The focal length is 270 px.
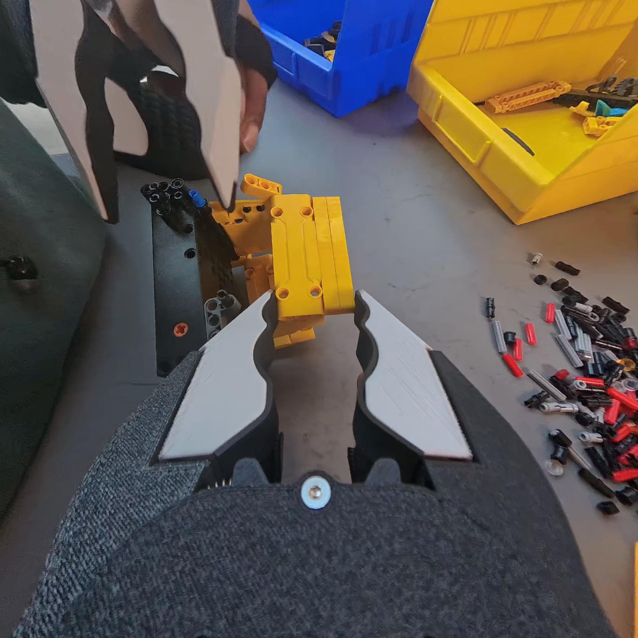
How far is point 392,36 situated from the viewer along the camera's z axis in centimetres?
27.8

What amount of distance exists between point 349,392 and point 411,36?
38.4 centimetres

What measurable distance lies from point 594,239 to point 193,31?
0.32 m

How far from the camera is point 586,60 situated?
0.33 m

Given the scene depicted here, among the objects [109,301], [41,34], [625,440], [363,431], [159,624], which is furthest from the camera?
[109,301]

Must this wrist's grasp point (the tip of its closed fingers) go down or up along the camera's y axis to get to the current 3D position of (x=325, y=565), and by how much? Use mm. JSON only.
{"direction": "down", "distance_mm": 54}

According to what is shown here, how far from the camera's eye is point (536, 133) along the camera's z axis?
0.975ft

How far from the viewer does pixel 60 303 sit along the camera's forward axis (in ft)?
0.58

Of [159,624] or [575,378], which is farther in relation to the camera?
[575,378]

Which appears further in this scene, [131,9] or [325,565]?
[131,9]

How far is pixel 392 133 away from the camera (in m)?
0.31

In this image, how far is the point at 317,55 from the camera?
282 millimetres

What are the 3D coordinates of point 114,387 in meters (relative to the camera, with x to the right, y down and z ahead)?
(-0.137, 0.046, 0.179)

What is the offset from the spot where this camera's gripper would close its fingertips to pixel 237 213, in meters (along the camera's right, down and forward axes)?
(-0.050, -0.049, 0.009)

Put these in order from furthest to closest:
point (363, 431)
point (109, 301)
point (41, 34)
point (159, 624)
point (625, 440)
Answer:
point (109, 301)
point (625, 440)
point (41, 34)
point (363, 431)
point (159, 624)

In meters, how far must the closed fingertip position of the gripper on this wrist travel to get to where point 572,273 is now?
0.21

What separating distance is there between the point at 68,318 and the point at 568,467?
32.5 cm

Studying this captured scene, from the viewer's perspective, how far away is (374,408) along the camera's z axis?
0.239 feet

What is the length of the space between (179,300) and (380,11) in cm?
32.9

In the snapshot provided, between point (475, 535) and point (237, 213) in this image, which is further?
point (237, 213)

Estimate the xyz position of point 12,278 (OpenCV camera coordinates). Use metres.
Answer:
(-0.174, -0.023, 0.152)

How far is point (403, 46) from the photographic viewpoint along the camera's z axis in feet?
0.97

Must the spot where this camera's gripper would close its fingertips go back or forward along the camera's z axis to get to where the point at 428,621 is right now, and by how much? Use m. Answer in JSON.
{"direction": "back", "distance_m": 0.115}

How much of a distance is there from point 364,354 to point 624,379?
19.1cm

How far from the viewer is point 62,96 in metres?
0.12

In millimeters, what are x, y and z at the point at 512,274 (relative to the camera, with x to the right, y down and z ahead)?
(157, -36, 217)

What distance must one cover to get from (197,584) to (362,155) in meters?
0.34
